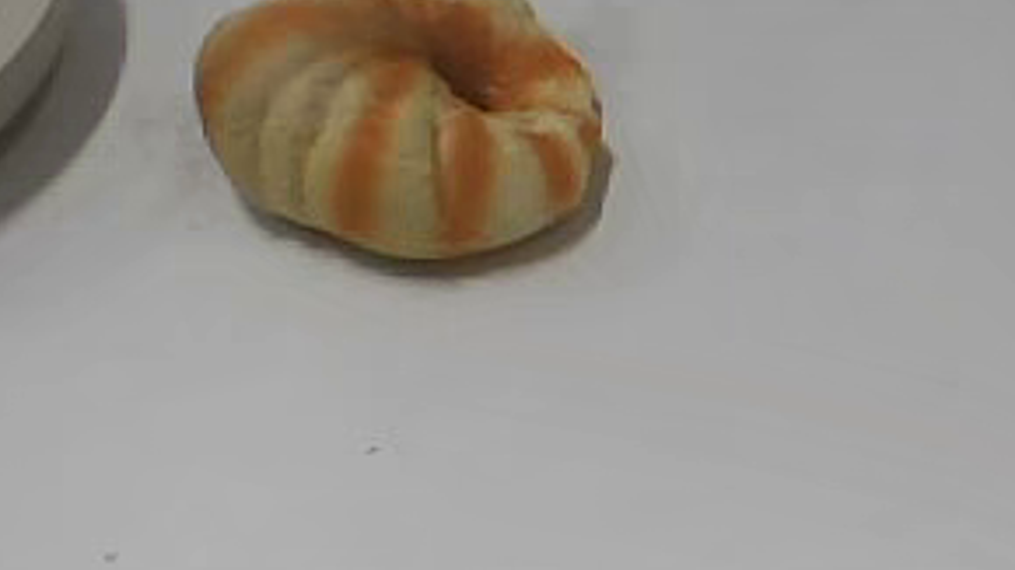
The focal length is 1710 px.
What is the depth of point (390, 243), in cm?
41.9
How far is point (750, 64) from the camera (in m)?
0.48
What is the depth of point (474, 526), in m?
0.37
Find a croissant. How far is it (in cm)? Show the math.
Pixel: (390, 106)
Opposite edges: (199, 96), (601, 119)
Size in pixels = sqrt((601 - 199)^2 + (119 - 96)^2) = 403 px
Actual size ≈ 9.7 cm
Depth = focal length * actual size / size in pixels = 1710 * 9.7 / 403 = 41.2 cm
